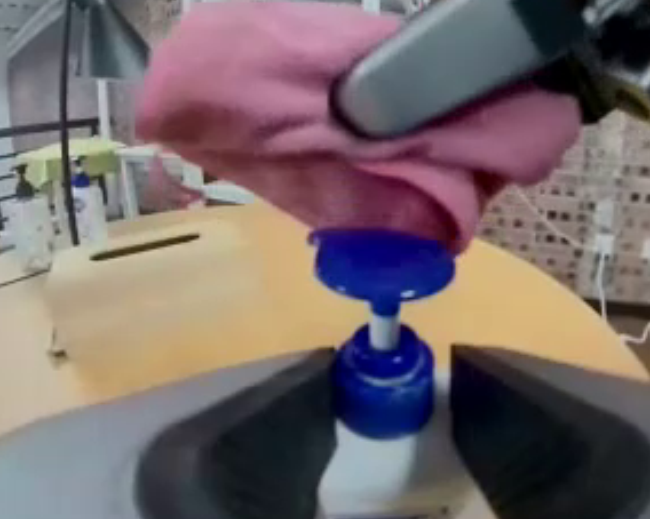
less depth (point (495, 58) vs the cloth near (273, 120)) ... point (495, 58)
true distance the cloth near (273, 120) to point (616, 232) ... 1.649 m
closer one (point (168, 238), point (410, 179)) ... point (410, 179)
distance to point (147, 17) minus distance to point (644, 344) ... 1.054 m
lens-to-point (616, 232) distance ... 1.175 m
depth at point (300, 234) ... 0.638 m
